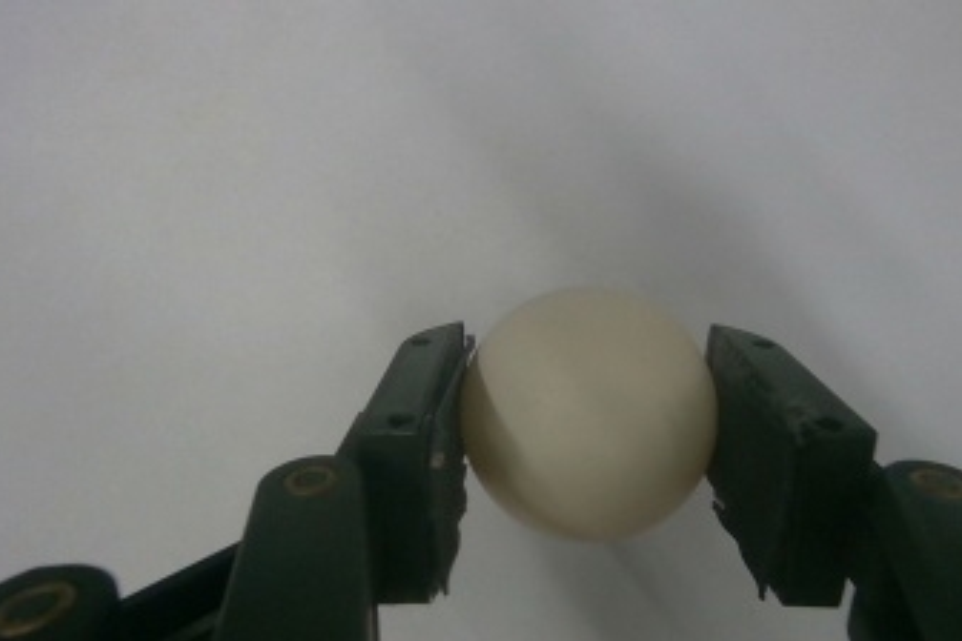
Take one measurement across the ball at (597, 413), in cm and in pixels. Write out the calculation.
True span ~ 3.2 cm
Edge pixels: (462, 413), (717, 413)
Span in the image = 717 - 462 = 255 px
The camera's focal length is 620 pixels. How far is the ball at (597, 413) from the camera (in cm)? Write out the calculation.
Distance from the camera = focal length * true span / span in the image = 620 * 3.2 / 255 = 7.8 cm
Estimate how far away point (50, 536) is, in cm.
15.0
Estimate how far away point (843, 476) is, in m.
0.069
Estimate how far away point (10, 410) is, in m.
0.154
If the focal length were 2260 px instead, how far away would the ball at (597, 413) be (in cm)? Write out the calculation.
Distance from the camera = focal length * true span / span in the image = 2260 * 3.2 / 255 = 28.4 cm
